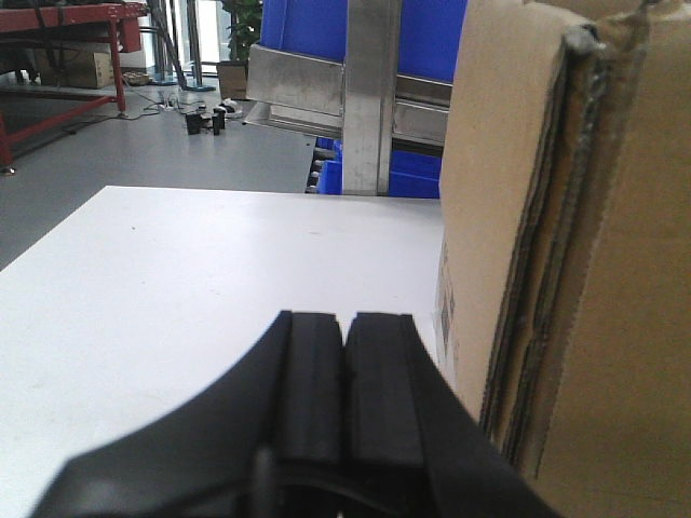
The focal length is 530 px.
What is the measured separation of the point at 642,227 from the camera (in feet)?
0.408

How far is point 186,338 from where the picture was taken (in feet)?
1.371

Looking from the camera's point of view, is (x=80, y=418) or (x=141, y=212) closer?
(x=80, y=418)

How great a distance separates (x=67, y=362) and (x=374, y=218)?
0.367 m

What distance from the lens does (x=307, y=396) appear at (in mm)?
84

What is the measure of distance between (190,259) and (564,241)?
45.2cm

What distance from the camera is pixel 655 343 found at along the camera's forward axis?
137 mm

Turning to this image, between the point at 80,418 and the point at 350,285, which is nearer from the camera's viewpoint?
the point at 80,418

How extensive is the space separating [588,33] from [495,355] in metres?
0.093

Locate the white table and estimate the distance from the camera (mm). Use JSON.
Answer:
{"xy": [193, 280], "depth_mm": 503}

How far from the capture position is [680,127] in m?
0.114

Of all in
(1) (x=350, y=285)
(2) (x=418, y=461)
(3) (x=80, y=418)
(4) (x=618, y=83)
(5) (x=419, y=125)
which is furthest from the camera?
(5) (x=419, y=125)

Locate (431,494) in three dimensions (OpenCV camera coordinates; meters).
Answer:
(0.012, 0.031, 0.063)

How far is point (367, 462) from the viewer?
0.234 ft

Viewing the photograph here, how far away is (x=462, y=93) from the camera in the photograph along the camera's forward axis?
0.973 ft

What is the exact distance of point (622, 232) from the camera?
0.126 metres

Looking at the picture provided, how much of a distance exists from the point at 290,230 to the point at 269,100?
0.707 ft

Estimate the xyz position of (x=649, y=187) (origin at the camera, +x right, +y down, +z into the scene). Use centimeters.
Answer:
(7.2, -1.0, 12.0)

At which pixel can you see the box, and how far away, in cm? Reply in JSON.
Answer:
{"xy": [561, 248], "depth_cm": 13.6}

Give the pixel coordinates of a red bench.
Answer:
(65, 21)
